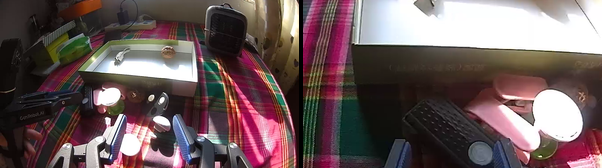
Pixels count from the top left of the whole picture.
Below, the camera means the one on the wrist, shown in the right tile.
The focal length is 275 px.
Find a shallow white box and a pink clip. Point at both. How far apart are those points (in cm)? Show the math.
Shallow white box: pixel (497, 59), depth: about 16.8 cm
Pink clip: pixel (506, 117), depth: about 15.1 cm
Difference in the image plane: about 3.4 cm
Depth difference = 16.8 - 15.1 = 1.7 cm
Distance = sqrt(difference in the image plane^2 + depth difference^2) = sqrt(3.4^2 + 1.7^2) = 3.8 cm
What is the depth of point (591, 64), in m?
0.194
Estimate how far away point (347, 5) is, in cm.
21.0
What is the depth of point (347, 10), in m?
0.207
